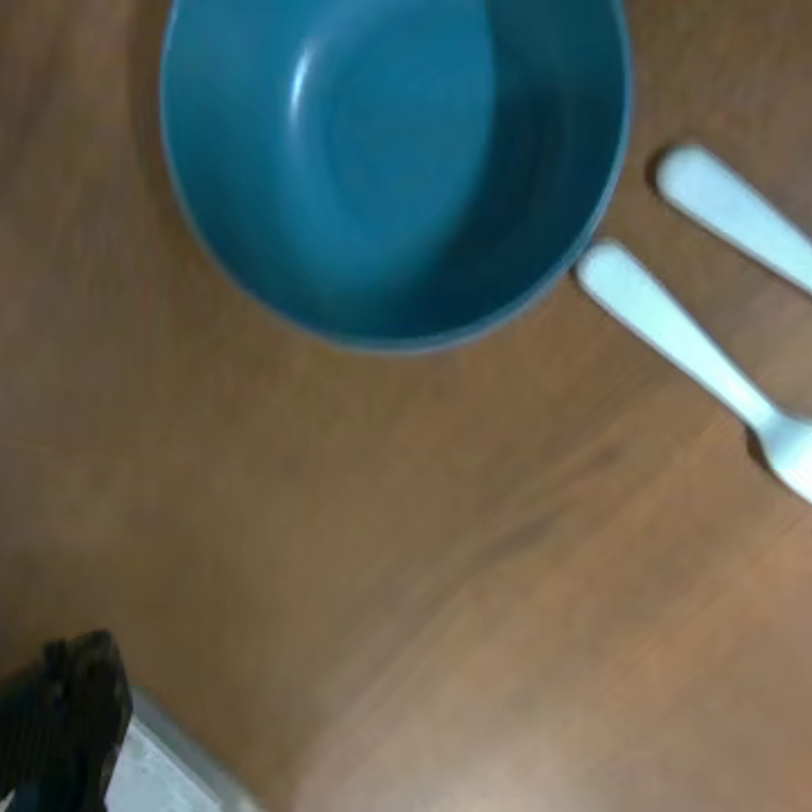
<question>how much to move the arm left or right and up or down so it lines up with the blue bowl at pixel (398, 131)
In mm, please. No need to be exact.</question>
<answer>36 millimeters to the left and 47 millimeters up, roughly.</answer>
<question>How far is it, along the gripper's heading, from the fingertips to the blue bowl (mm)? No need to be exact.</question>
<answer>The blue bowl: 260 millimeters.</answer>
